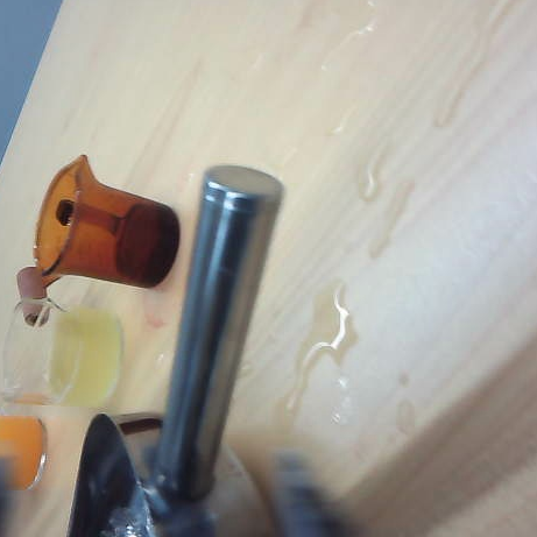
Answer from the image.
[request] Tell me whether the handle at pixel (214,329) is left or right of the end effector. Tell me briefly.
[reply] Confirmed: right.
[request] how far is the handle at pixel (214,329) in front of gripper along the direction its pointing
Tell me briefly.
[reply] 40mm.
